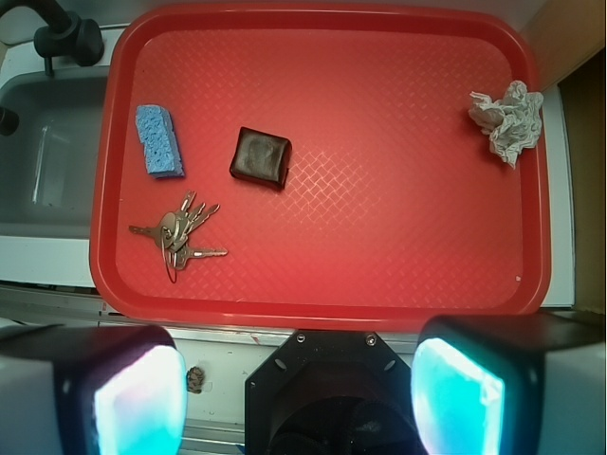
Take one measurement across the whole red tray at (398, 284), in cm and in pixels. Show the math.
True span ≈ 42.0 cm
Opposite edges: (99, 160), (546, 172)
Span in pixels = √((546 − 99)² + (172 − 160)²) = 447 px
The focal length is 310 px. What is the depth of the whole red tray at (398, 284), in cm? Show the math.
Distance from the camera = focal length × true span / span in pixels = 310 × 42.0 / 447 = 29.1 cm
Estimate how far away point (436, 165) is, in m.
0.291
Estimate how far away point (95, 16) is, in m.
0.319
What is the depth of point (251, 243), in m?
0.290
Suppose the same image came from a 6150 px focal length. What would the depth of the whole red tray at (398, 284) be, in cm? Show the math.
Distance from the camera = focal length × true span / span in pixels = 6150 × 42.0 / 447 = 577.9 cm
